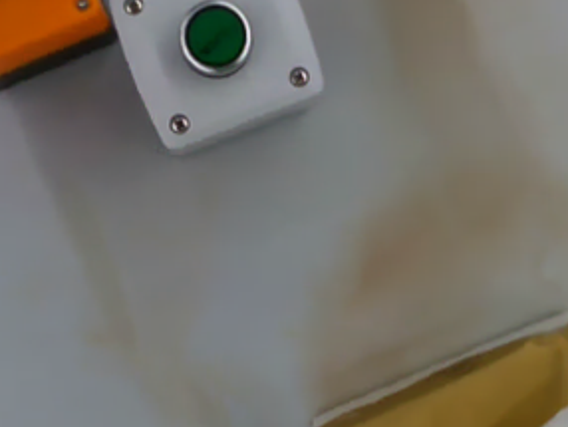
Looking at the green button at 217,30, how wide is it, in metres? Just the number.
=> 0.026
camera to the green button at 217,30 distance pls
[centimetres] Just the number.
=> 35.7
